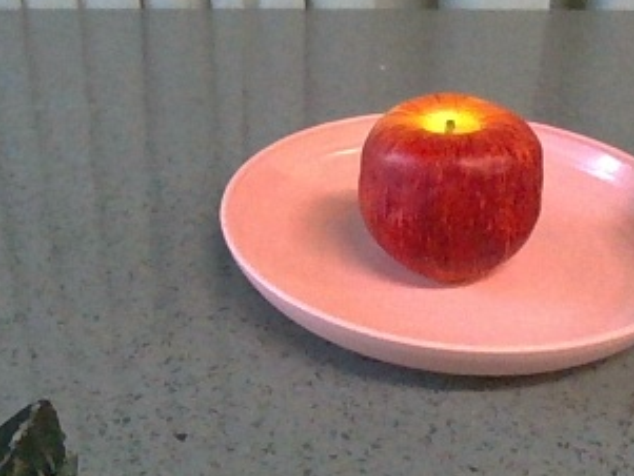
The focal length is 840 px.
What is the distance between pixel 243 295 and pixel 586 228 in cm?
15.5

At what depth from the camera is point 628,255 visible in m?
0.347

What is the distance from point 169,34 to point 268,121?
7.34 inches

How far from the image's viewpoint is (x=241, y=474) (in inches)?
9.95

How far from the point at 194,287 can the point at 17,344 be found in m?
0.071

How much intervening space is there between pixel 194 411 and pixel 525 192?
0.466 feet

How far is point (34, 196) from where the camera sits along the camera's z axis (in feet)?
1.354

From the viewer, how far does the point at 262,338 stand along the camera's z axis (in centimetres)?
31.2

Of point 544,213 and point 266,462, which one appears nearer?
point 266,462

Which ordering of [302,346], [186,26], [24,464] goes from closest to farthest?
[24,464] → [302,346] → [186,26]

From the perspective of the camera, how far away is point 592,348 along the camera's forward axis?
27.0 centimetres

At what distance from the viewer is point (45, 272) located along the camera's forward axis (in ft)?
1.152

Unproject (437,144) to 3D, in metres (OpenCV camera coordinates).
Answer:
(0.043, -0.034, 0.303)

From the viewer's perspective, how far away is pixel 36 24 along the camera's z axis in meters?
0.669

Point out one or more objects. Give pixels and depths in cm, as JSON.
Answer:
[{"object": "apple", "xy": [451, 188], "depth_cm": 29.8}, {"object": "plate", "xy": [599, 289], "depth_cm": 33.0}]

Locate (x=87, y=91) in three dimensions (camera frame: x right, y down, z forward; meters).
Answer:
(-0.147, -0.094, 0.540)

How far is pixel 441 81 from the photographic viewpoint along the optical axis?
22.14 inches

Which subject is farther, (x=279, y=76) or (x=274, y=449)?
(x=279, y=76)
